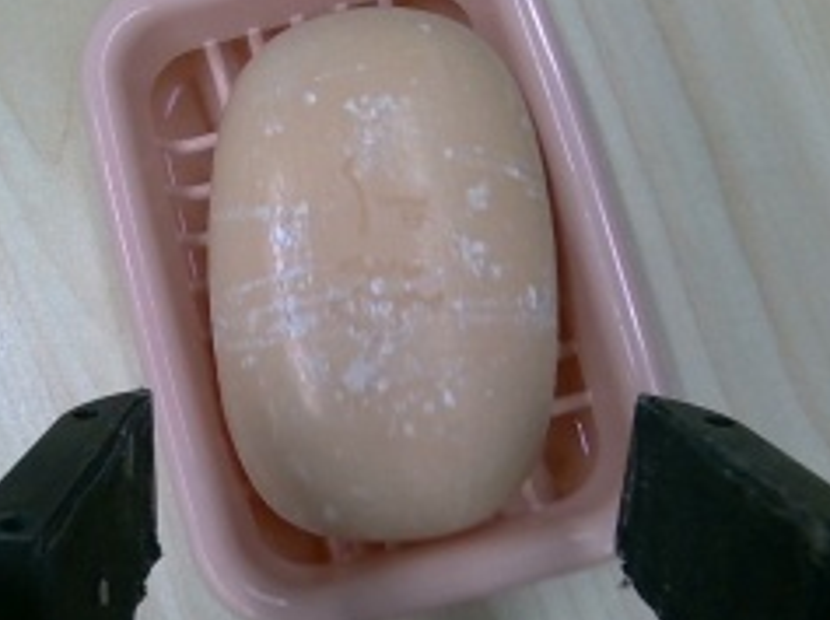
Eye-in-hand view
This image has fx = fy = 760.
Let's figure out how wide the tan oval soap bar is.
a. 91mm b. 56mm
b
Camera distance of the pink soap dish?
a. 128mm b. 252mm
a
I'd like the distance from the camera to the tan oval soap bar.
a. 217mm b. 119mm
b
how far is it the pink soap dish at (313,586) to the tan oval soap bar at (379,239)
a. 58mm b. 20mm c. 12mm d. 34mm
a
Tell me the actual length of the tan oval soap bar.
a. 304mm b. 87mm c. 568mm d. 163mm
b
